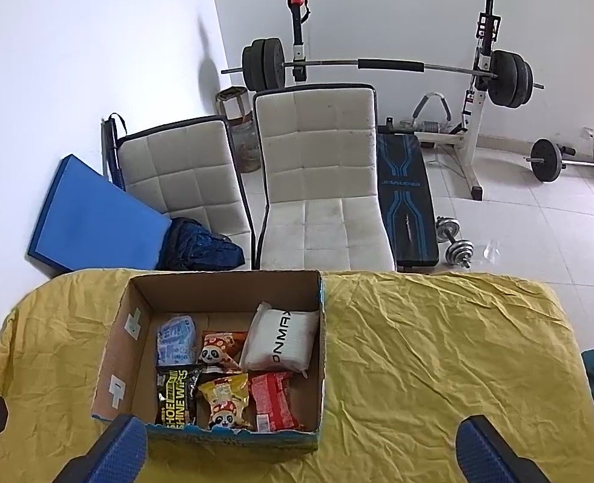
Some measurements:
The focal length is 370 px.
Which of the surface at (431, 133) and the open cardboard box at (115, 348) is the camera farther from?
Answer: surface at (431, 133)
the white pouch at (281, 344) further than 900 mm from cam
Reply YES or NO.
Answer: NO.
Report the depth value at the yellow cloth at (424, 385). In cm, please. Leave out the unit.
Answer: 54
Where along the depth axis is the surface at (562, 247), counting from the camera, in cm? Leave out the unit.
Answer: 163
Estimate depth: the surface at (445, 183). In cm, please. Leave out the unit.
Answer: 204
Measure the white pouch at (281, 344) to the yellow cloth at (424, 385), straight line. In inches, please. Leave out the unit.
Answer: 9
